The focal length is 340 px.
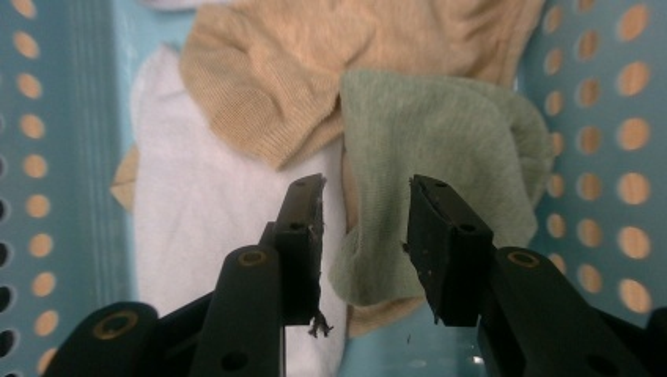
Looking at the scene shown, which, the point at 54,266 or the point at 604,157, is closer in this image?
the point at 604,157

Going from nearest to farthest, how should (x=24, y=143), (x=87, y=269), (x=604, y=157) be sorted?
(x=604, y=157)
(x=24, y=143)
(x=87, y=269)

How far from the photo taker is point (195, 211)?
126 mm

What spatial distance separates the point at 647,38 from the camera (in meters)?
0.089

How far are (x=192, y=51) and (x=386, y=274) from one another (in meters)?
0.109

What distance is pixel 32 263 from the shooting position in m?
0.125

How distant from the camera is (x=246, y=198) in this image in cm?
12.7

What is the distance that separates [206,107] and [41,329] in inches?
4.12

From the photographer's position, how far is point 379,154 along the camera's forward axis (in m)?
0.106

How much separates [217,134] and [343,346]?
95mm

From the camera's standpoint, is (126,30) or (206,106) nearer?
(206,106)

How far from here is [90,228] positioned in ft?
0.480

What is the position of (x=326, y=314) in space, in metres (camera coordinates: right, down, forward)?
(-0.003, 0.049, 0.132)

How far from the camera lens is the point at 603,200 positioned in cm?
10.4

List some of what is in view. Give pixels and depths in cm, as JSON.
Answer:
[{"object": "tan sock", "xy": [315, 63], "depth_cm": 13.4}, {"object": "white sock", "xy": [205, 219], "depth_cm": 12.6}, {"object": "grey-green sock", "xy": [449, 134], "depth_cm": 11.5}]

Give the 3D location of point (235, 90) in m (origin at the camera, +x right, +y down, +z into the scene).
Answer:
(-0.036, -0.036, 0.125)

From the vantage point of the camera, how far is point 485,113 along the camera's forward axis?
4.42 inches

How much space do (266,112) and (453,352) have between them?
0.128 metres
